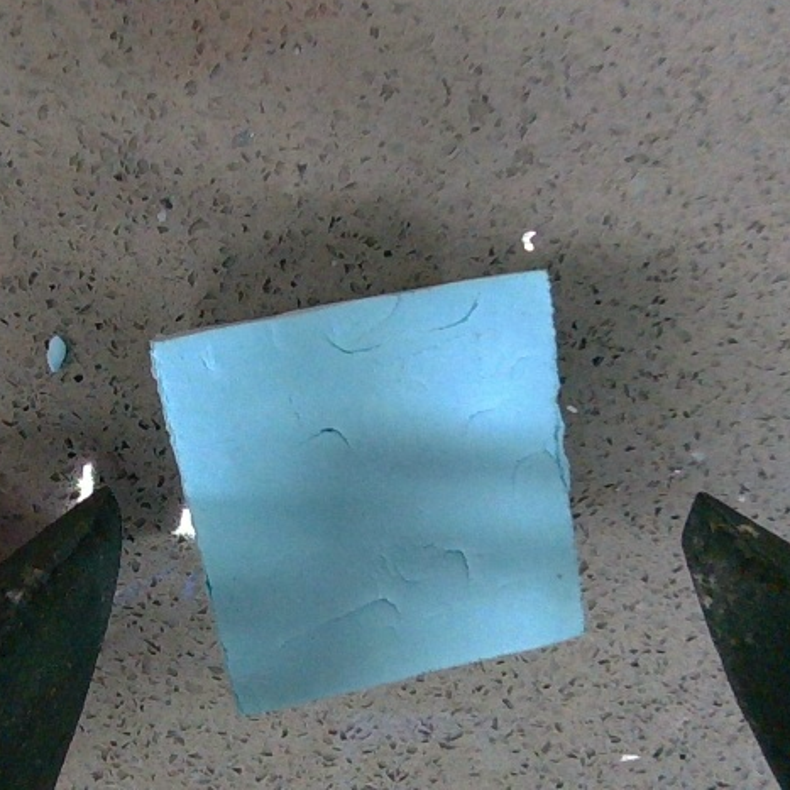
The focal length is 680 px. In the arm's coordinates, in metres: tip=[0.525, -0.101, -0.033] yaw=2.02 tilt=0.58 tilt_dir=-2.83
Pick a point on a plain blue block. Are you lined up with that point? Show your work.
Plain blue block: at (369, 444)
Spot straight below the gripper: (400, 516)
Offset right in the image ≈ -0.005 m
Offset up in the image ≈ 0.011 m
Image right, in the arm's axes = (cos(yaw), sin(yaw)) = (cos(2.02), sin(2.02)) = (-0.434, 0.901)
Image up, in the arm's axes = (-sin(yaw), cos(yaw)) = (-0.901, -0.434)
Move = offset right × image right + offset up × image up = -0.005 × (-0.434, 0.901) + 0.011 × (-0.901, -0.434) = (-0.008, -0.009) m
Goal = tip + move = (0.525, -0.101) + (-0.008, -0.009) = (0.517, -0.110) m
Length of the move = √((-0.008)² + (-0.009)²) = 0.012 m
Lined up (within 0.02 m)? 0.012 < 0.02, so yes
